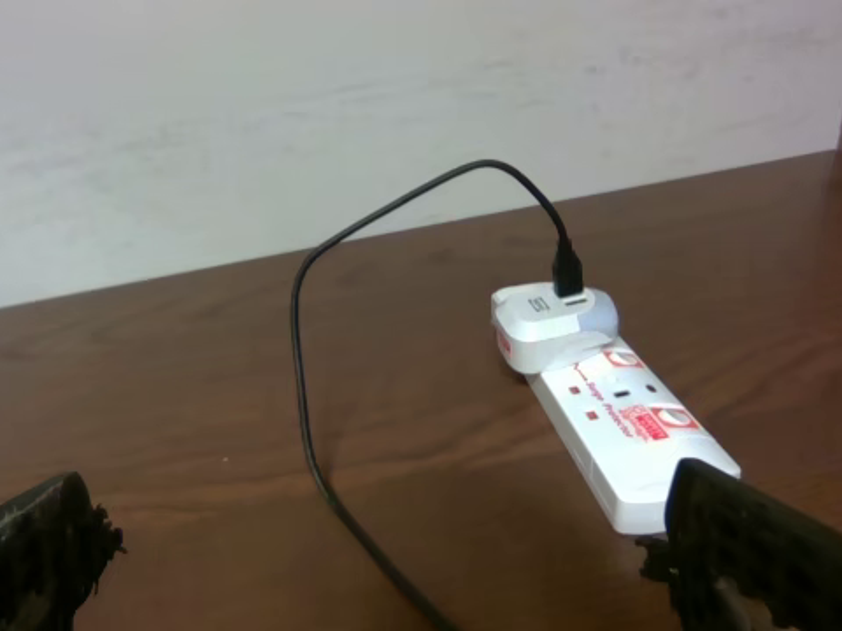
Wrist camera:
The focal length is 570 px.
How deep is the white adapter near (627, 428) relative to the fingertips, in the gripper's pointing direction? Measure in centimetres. 17.3 cm
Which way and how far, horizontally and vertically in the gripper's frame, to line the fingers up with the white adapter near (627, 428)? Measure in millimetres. 135 mm to the right / 107 mm down
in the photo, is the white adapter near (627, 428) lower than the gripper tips no
